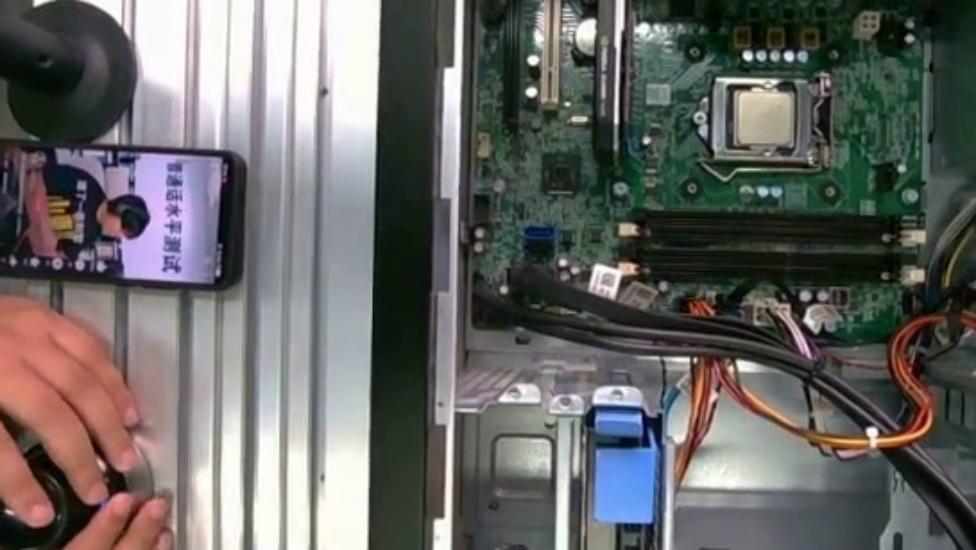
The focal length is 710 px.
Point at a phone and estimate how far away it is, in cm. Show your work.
Position in the image: (129, 215)
Endpoints: (118, 284), (124, 148)
Size in the image = √((124 − 118)² + (284 − 148)²) = 136 px
Physical size ≈ 7.8 cm
Depth = focal length × physical size ÷ size in the image = 710 × 7.8 ÷ 136 = 40.7 cm
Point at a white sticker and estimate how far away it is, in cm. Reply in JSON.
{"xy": [606, 278], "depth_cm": 31.8}
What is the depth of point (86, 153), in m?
0.402
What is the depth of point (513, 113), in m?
0.383
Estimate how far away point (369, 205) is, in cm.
40.9
